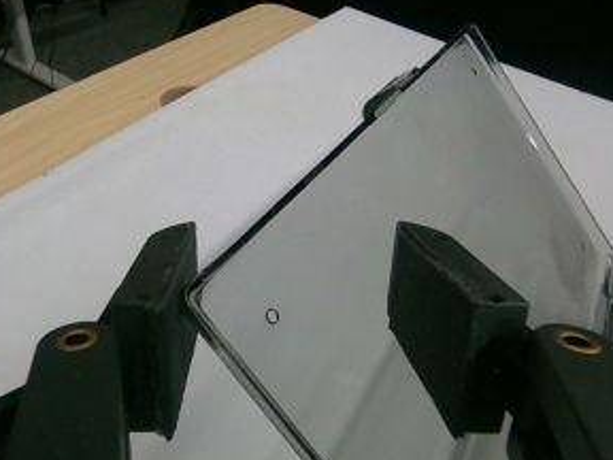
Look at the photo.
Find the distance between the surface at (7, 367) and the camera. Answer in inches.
6.8 inches.
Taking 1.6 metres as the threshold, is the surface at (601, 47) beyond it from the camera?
No.
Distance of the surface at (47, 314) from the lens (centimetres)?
19.3 centimetres.
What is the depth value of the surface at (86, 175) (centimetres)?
25.7 centimetres.
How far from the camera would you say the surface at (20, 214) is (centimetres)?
22.8 centimetres.
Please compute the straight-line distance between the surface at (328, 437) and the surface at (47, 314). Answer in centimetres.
15.6 centimetres.
